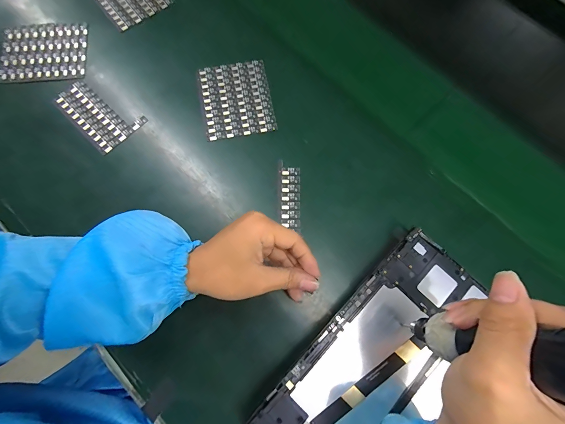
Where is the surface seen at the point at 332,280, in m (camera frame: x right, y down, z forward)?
(0.053, 0.072, 0.304)

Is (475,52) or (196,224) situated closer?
(196,224)

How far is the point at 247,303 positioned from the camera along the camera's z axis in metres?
0.287

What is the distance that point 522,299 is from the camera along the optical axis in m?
0.153

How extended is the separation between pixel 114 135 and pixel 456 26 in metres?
1.387

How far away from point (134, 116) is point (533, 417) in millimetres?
413

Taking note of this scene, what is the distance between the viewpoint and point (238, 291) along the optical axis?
24.4 cm

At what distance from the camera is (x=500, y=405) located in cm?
14.4

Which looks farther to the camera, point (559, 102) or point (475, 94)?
point (475, 94)

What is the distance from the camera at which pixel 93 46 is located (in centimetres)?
36.5

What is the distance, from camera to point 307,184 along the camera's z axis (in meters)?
0.326

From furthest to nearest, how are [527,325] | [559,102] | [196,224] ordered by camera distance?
[559,102] → [196,224] → [527,325]

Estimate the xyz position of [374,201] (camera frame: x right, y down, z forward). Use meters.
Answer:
(0.102, -0.012, 0.322)

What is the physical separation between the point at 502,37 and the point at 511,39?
1.21 inches

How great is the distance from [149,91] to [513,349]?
40.2 cm

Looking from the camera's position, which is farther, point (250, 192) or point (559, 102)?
point (559, 102)

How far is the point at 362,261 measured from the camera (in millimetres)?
306

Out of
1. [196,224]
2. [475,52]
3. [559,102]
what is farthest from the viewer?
[475,52]

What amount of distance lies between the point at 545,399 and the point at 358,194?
218 mm

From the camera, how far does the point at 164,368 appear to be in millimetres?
278

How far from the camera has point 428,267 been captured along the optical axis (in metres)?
0.283

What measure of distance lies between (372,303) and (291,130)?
23.1cm

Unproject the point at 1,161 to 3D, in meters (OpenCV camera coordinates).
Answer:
(-0.308, -0.055, 0.317)
